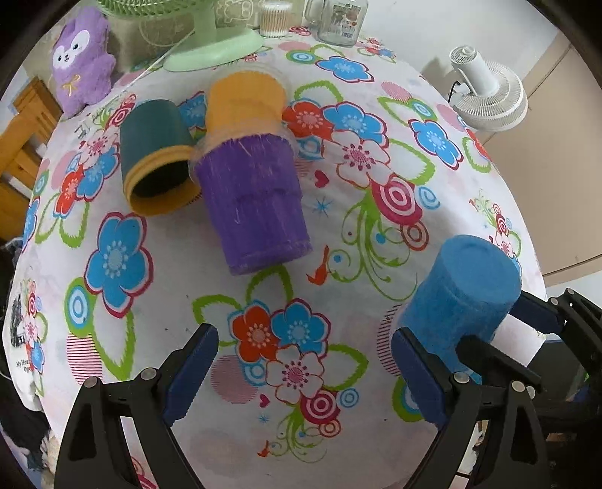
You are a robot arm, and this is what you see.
Prompt: How far back from the lens is point (416, 211)? Report lengths in inches.
Response: It's 7.6 inches away.

Prompt: How far back from the lens is point (477, 274)? Report lengths in inches.
Response: It's 3.5 inches away.

Prompt: How far back from the lens is point (491, 293)? Report lengths in inches.
Response: It's 3.2 inches away.

Prompt: How far back from the lens is point (404, 260)? Report lengths in inches.
Response: It's 7.1 inches away.

Prompt: How far back from the lens is point (308, 173)? Report lengths in inches.
Response: It's 7.5 inches away.

Prompt: How far back from the lens is point (189, 78)? Report lengths in inches.
Response: It's 8.6 inches away.

Prompt: Say the depth of point (350, 409). Report lengths in inches.
Response: I'd say 5.8 inches.

